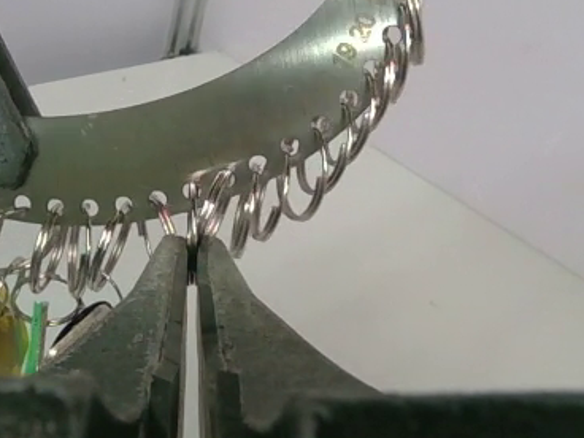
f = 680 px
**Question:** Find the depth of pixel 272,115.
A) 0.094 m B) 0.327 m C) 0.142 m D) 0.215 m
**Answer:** C) 0.142 m

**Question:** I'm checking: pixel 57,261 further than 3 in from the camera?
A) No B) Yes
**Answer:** B) Yes

